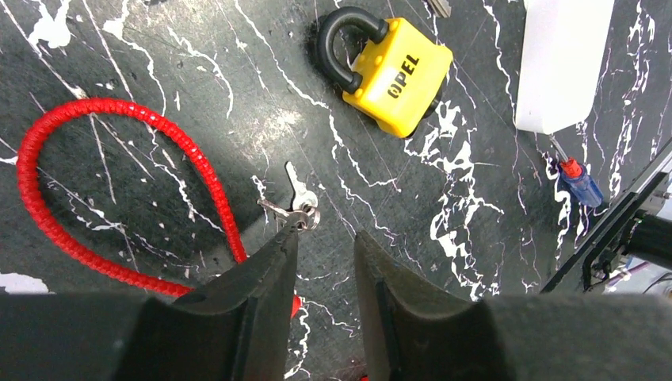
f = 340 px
> What's the spacing between the jaw tips and the yellow padlock at pixel x=393, y=86?
1. 135 mm
2. 76 mm
3. 428 mm
4. 240 mm
2
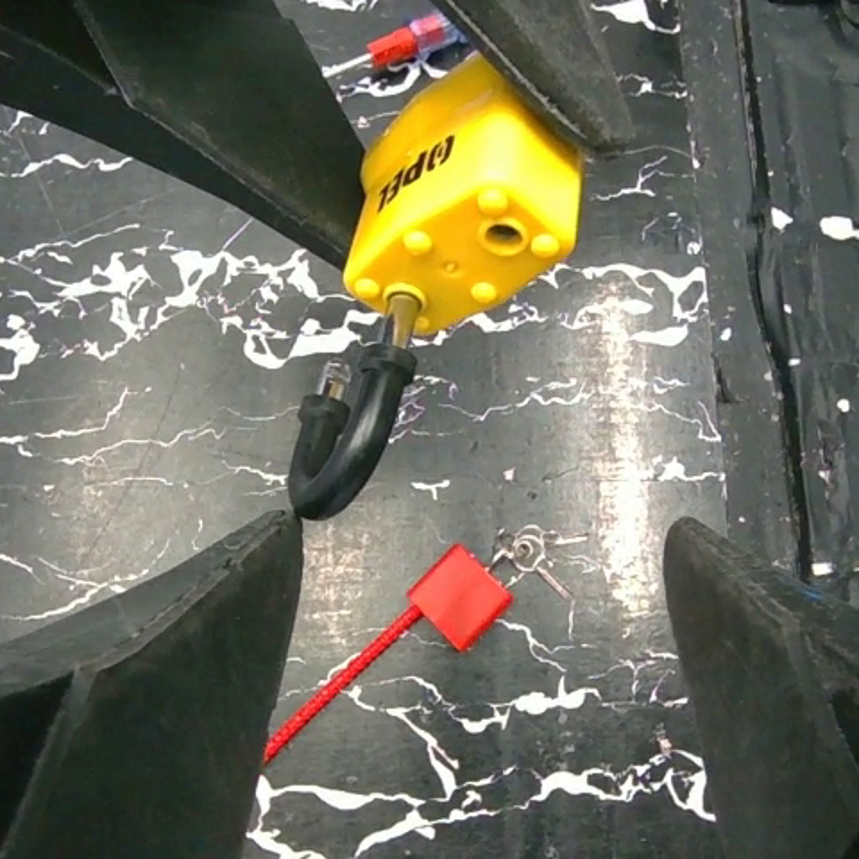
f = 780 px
> What's the spacing between the jaw tips and the yellow padlock at pixel x=471, y=169?
1. 66 mm
2. 27 mm
3. 42 mm
1
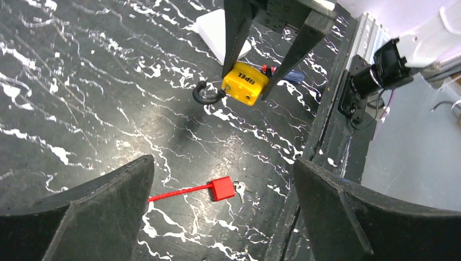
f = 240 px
> What's the spacing between the jaw tips and the small key at pixel x=241, y=186?
1. 261 mm
2. 71 mm
3. 169 mm
4. 110 mm
1
